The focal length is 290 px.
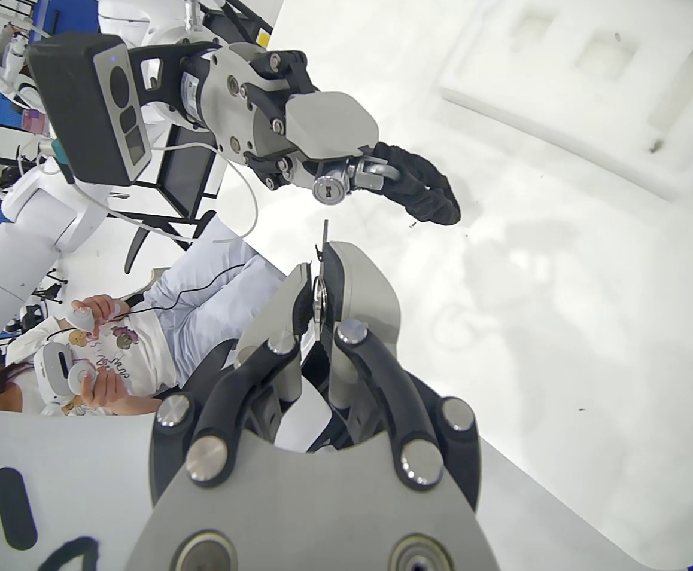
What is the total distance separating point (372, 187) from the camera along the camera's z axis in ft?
0.548

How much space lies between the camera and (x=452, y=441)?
0.070 m

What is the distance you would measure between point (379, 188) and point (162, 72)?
6.85 inches

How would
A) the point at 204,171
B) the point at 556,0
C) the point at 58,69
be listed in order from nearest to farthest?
the point at 58,69 → the point at 556,0 → the point at 204,171

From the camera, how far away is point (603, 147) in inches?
12.01

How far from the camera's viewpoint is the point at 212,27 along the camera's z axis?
891 millimetres

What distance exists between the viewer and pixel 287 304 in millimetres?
104

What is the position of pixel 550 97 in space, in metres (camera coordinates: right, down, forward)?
(0.245, -0.223, 0.322)

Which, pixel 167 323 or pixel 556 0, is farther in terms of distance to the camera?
pixel 167 323

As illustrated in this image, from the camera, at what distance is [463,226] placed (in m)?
0.418

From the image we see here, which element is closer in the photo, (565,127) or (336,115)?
(336,115)

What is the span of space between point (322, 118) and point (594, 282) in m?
0.383

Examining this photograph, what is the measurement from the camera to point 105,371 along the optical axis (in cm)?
67.1

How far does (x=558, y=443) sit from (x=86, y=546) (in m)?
0.514

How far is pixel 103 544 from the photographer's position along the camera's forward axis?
213 mm

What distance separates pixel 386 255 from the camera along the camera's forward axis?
18.94 inches

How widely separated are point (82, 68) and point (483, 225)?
1.418 ft

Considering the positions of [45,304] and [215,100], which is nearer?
[215,100]

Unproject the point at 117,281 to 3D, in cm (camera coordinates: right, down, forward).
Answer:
(-198.1, -2.7, 228.1)

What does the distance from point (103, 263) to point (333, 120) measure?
3210 millimetres

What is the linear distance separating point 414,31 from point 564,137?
0.954ft

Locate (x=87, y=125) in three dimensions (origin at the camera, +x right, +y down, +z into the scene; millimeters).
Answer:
(-124, -76, 116)

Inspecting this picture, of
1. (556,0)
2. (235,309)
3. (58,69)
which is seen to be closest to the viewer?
(58,69)
